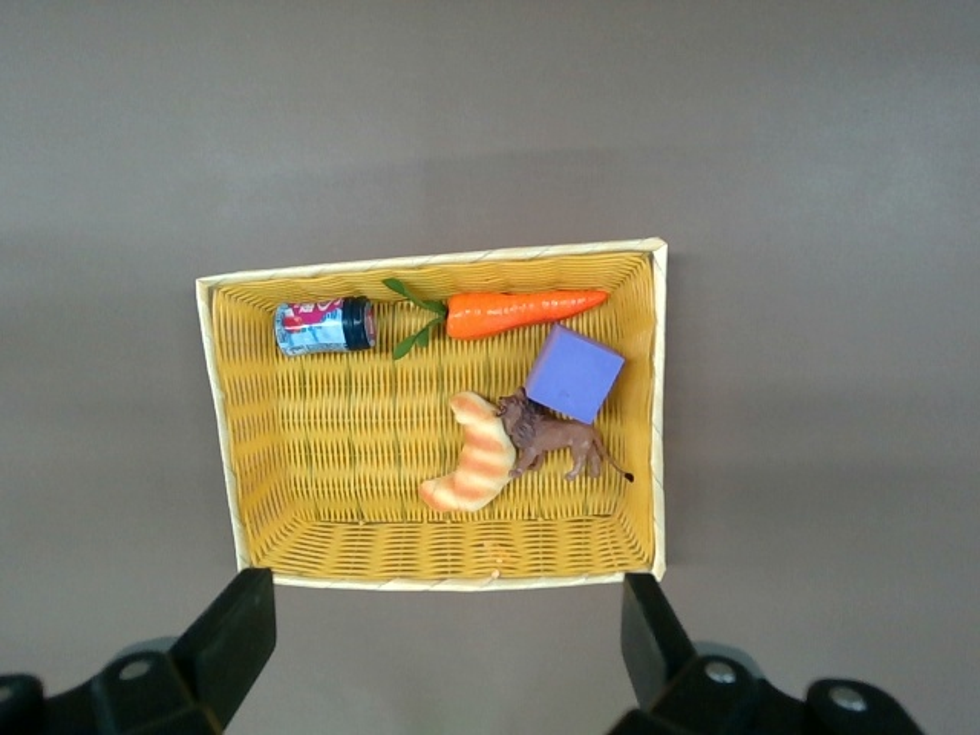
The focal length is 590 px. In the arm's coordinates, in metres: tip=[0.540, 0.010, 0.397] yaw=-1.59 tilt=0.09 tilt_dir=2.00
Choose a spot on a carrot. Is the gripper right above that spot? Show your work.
Carrot: at (470, 314)
Spot straight below the gripper: (513, 368)
Offset right in the picture ≈ -0.034 m
Offset up in the picture ≈ 0.052 m
Picture right, in the arm's axes = (cos(yaw), sin(yaw)) = (cos(-1.59), sin(-1.59)) = (-0.019, -1.000)
Picture up, in the arm's axes = (-sin(yaw), cos(yaw)) = (1.000, -0.019)
Move = offset right × picture right + offset up × picture up = -0.034 × (-0.019, -1.000) + 0.052 × (1.000, -0.019) = (0.053, 0.033) m
Target = tip + move = (0.540, 0.010) + (0.053, 0.033) = (0.593, 0.043) m
Distance to move = √(0.053² + 0.033²) = 0.062 m
Lined up (within 0.02 m)? 0.062 ≥ 0.02, so no
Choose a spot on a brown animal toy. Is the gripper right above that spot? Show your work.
Brown animal toy: at (536, 432)
Spot straight below the gripper: (513, 368)
Offset right in the picture ≈ 0.022 m
Offset up in the picture ≈ -0.053 m
Picture right, in the arm's axes = (cos(yaw), sin(yaw)) = (cos(-1.59), sin(-1.59)) = (-0.019, -1.000)
Picture up, in the arm's axes = (-sin(yaw), cos(yaw)) = (1.000, -0.019)
Move = offset right × picture right + offset up × picture up = 0.022 × (-0.019, -1.000) + (-0.053) × (1.000, -0.019) = (-0.053, -0.021) m
Target = tip + move = (0.540, 0.010) + (-0.053, -0.021) = (0.487, -0.011) m
Distance to move = √((-0.053)² + (-0.021)²) = 0.057 m
Lined up (within 0.02 m)? 0.057 ≥ 0.02, so no
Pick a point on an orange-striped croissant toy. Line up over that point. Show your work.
Orange-striped croissant toy: at (487, 455)
Spot straight below the gripper: (513, 368)
Offset right in the picture ≈ -0.023 m
Offset up in the picture ≈ -0.074 m
Picture right, in the arm's axes = (cos(yaw), sin(yaw)) = (cos(-1.59), sin(-1.59)) = (-0.019, -1.000)
Picture up, in the arm's axes = (-sin(yaw), cos(yaw)) = (1.000, -0.019)
Move = offset right × picture right + offset up × picture up = -0.023 × (-0.019, -1.000) + (-0.074) × (1.000, -0.019) = (-0.074, 0.024) m
Target = tip + move = (0.540, 0.010) + (-0.074, 0.024) = (0.466, 0.034) m
Distance to move = √((-0.074)² + 0.024²) = 0.078 m
Lined up already (within 0.02 m)? 0.078 ≥ 0.02, so no
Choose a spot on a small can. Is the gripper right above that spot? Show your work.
Small can: at (339, 325)
Spot straight below the gripper: (513, 368)
Offset right in the picture ≈ -0.146 m
Offset up in the picture ≈ 0.045 m
Picture right, in the arm's axes = (cos(yaw), sin(yaw)) = (cos(-1.59), sin(-1.59)) = (-0.019, -1.000)
Picture up, in the arm's axes = (-sin(yaw), cos(yaw)) = (1.000, -0.019)
Move = offset right × picture right + offset up × picture up = -0.146 × (-0.019, -1.000) + 0.045 × (1.000, -0.019) = (0.048, 0.145) m
Target = tip + move = (0.540, 0.010) + (0.048, 0.145) = (0.588, 0.155) m
Distance to move = √(0.048² + 0.145²) = 0.153 m
Lined up (within 0.02 m)? 0.153 ≥ 0.02, so no
